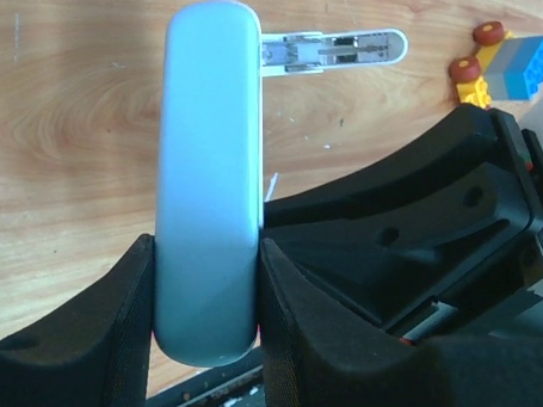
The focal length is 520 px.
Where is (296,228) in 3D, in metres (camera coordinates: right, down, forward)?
(0.009, 0.010, 0.213)

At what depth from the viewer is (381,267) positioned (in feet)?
0.65

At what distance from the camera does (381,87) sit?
0.45 m

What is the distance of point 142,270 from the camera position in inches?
4.30

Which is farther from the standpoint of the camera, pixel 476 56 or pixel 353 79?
pixel 476 56

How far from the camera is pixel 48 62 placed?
0.24m

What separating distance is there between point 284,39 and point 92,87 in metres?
0.14

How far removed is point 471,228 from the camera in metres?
0.17

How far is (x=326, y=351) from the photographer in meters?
0.07

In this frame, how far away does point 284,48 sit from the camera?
0.34 metres

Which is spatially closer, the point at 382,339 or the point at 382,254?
the point at 382,339

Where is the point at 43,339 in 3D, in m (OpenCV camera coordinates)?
(-0.033, 0.020, 0.071)

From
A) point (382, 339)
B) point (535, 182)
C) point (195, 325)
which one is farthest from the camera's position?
point (535, 182)

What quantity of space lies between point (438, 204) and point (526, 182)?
2.8 cm

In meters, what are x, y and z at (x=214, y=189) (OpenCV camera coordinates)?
(-0.014, -0.004, 0.127)

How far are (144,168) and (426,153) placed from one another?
0.15 metres

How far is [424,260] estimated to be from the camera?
0.620ft

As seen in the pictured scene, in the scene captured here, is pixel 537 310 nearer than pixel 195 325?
No

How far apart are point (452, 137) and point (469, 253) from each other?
0.04 metres

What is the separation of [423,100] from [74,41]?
1.163 ft

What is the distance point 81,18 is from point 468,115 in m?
0.18

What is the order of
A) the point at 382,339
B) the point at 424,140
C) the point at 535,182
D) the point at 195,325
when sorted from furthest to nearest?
the point at 424,140, the point at 535,182, the point at 195,325, the point at 382,339

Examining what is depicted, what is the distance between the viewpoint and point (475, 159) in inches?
7.85
